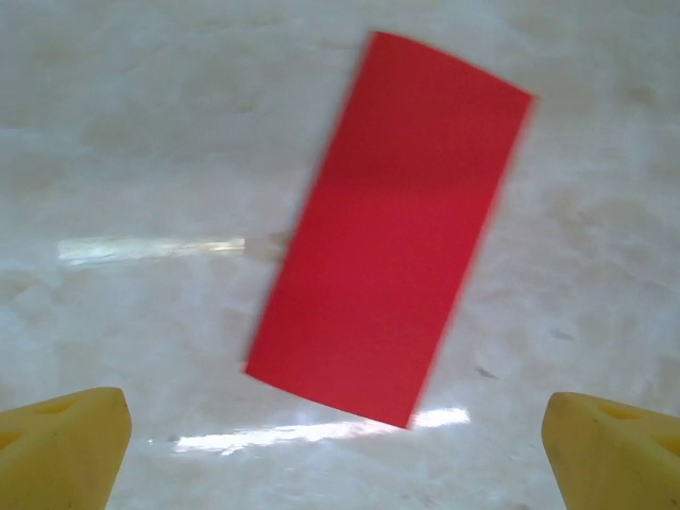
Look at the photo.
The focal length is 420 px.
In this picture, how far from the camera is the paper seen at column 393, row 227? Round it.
That's 9 inches.
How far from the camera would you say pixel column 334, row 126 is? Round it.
Around 9 inches.
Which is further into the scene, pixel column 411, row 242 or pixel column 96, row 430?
Probably pixel column 411, row 242.
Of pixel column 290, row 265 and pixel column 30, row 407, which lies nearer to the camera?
That would be pixel column 30, row 407.
